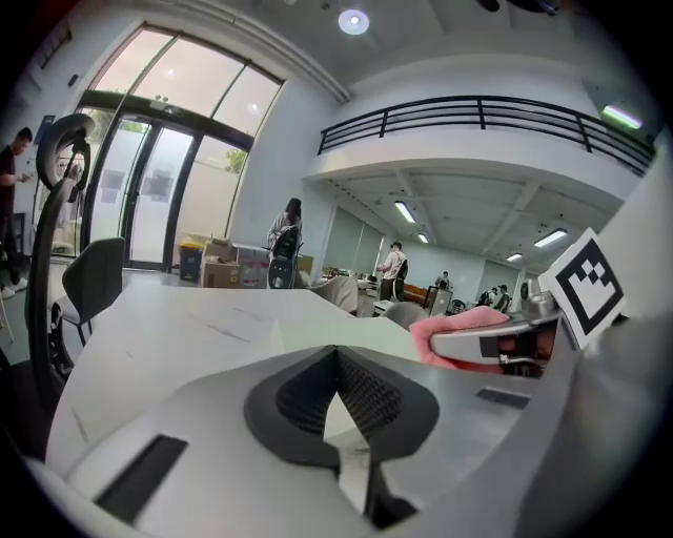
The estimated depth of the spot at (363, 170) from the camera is 2.34 meters.
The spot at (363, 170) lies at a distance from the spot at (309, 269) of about 2.58 meters.
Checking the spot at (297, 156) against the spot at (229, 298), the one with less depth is the spot at (229, 298).
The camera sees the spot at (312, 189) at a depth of 3.45 meters.
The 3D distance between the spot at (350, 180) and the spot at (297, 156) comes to 1.28 meters.
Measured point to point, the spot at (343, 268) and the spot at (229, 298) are 4.78 meters apart.
